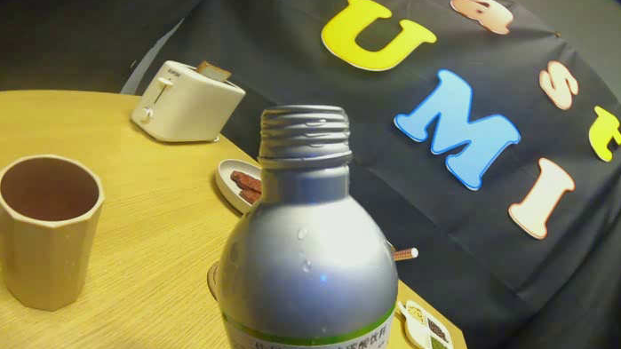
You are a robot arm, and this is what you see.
what depth is the little divided tray located at (428, 328) at
=> 437 millimeters
Checking: how far is the tabletop located at (91, 336) from my camera right now?
=> 152 millimeters
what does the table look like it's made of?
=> it looks like light-colored wood, or something with a wood-grain finish.
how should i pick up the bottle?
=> grip it firmly around the body and keep it upright, since it has no cap on and there are water drops on it.
Distance of the spot at pixel (322, 214) from the lens?
=> 84 millimeters
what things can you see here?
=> there's a silver bottle, a cup, a toaster with bread in it, a dish of reddish-brown food and a small divided tray on a table, with colorful letters on a black cloth behind.
How far back from the lens is the toaster located at (185, 102)?
=> 571 millimeters
